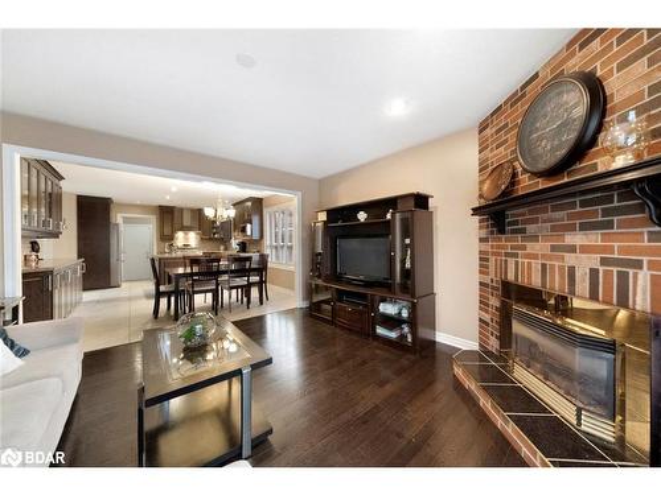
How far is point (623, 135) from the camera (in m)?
1.030
